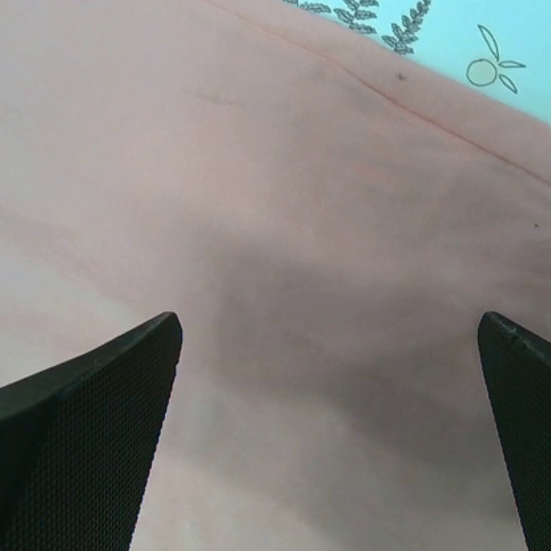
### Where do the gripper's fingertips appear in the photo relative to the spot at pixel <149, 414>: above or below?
Above.

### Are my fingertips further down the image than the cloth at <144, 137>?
Yes.

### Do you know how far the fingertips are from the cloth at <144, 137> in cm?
9.8 cm.

